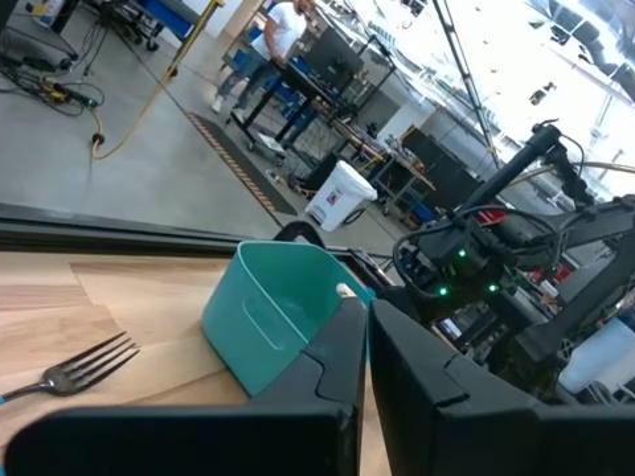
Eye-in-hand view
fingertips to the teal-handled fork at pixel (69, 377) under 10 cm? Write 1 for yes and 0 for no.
0

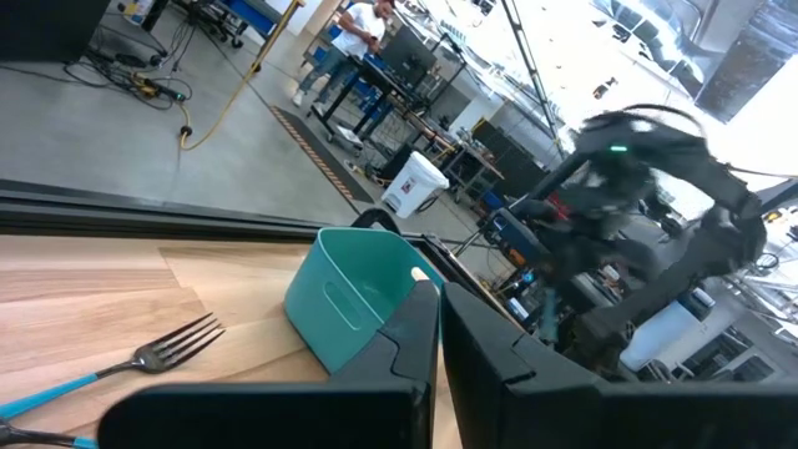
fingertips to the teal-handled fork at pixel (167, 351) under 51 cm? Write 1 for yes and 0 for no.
1

